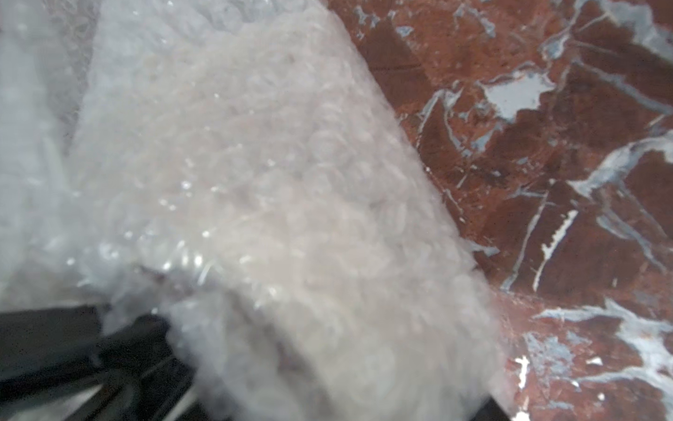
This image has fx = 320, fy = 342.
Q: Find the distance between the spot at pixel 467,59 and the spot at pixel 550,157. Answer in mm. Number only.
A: 45
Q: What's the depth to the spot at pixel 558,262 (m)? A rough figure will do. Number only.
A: 0.12
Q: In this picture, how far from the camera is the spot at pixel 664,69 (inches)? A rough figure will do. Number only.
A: 4
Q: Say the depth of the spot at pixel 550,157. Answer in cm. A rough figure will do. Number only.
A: 11
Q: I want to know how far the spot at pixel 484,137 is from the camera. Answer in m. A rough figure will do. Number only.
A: 0.12
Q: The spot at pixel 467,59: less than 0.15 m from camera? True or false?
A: true
